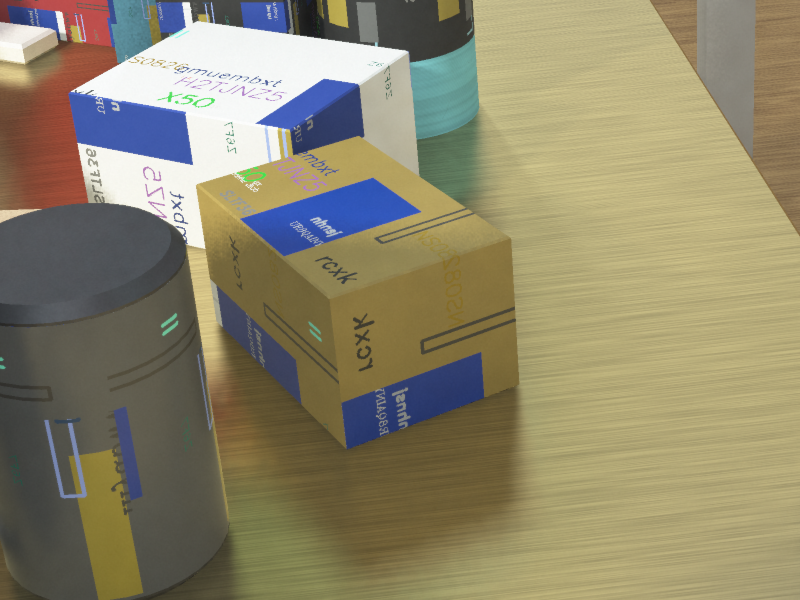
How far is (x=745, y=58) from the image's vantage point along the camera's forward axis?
2.164 meters

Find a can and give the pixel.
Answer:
(104,407)

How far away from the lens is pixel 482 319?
623mm

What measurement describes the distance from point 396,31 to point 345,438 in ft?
0.895

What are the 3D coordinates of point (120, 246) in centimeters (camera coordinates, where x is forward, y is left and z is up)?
(52.5, 8.4, 1.6)

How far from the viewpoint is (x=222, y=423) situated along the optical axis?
639 millimetres

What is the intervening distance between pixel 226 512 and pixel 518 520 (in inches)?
3.77

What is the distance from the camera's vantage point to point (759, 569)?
0.540m

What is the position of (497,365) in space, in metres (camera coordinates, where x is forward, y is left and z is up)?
(0.635, -0.036, -0.024)

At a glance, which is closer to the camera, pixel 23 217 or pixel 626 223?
pixel 23 217

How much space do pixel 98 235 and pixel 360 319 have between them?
104 mm

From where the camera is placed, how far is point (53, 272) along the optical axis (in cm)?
51.3

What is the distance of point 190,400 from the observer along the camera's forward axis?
0.534m

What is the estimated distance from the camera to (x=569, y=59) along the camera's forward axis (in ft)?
3.035

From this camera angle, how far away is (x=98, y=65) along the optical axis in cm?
97.5

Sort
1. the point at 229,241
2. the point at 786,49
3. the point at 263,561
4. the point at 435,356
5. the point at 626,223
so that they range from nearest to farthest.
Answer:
the point at 263,561 < the point at 435,356 < the point at 229,241 < the point at 626,223 < the point at 786,49

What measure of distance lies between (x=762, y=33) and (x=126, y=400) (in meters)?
2.595

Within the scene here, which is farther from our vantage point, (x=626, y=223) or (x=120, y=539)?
(x=626, y=223)
